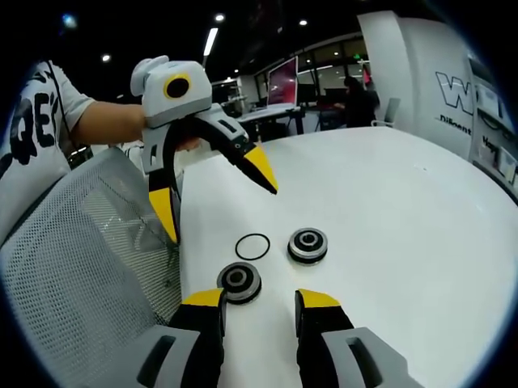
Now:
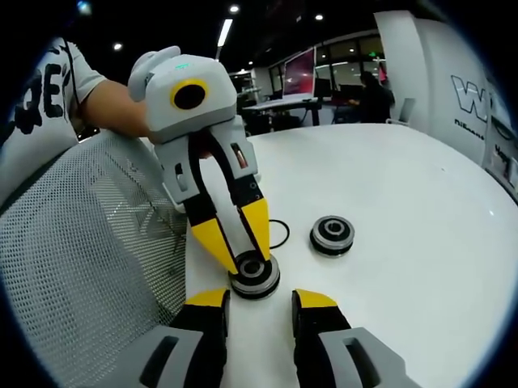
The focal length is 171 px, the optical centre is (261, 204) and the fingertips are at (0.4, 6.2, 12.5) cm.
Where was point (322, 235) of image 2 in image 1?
[297, 247]
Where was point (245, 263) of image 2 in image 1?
[230, 273]
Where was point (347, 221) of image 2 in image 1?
[321, 232]
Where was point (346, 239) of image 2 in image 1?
[319, 249]
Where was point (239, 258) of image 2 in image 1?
[225, 269]
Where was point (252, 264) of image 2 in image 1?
[236, 274]
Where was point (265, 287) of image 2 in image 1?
[248, 294]
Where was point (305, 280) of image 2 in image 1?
[285, 287]
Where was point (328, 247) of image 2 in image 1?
[303, 257]
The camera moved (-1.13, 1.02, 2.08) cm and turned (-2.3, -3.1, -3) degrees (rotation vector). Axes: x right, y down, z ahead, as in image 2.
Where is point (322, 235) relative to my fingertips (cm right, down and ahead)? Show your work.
In image 1: (297, 247)
Lens distortion: too large to triangulate
Depth by eye: about 14.8 cm
Right of the camera: about 5.6 cm
Down from the camera: about 2.8 cm
From the fingertips = (right, down, depth) - fingertips = (5.6, 2.8, 14.8) - (0.4, 6.2, 12.5) = (5.2, -3.4, 2.3) cm
Would the fingertips close on that exact spot? no
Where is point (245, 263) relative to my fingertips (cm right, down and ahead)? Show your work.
In image 1: (230, 273)
Lens distortion: small
With the camera's turn undone = (230, 273) rotated by (2.3, 3.1, 3) degrees = (237, 263)
Disparity in x = 237 - 245 = -8 px, too small to triangulate
Depth by eye: about 13.5 cm
Right of the camera = (x - centre x) * depth / focal length = (245 - 261) * 13.5 / 171 = -1.3 cm
Down from the camera = (y - centre y) * depth / focal length = (263 - 204) * 13.5 / 171 = 4.7 cm
From the fingertips = (right, down, depth) - fingertips = (-1.3, 4.7, 13.5) - (0.4, 6.2, 12.5) = (-1.7, -1.5, 1.0) cm
Would the fingertips close on that exact spot? maybe
